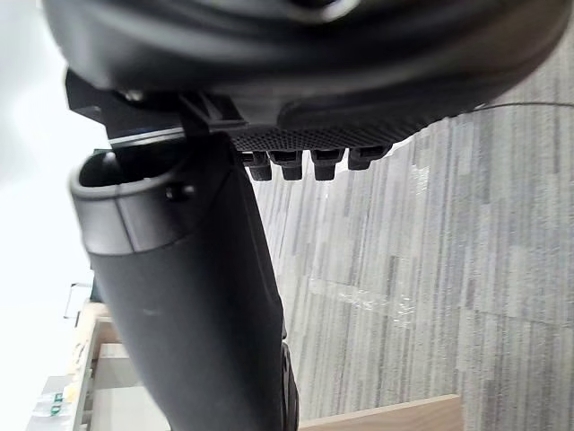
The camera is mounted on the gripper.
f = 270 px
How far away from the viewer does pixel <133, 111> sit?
It's roughly 4.8 centimeters from the lens.
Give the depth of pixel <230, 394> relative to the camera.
About 6.4 centimeters from the camera.
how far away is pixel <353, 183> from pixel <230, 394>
About 98.2 centimeters.
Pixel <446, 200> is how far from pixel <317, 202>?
~52.8 centimeters
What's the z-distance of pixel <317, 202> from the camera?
Looks like 114.6 centimeters.
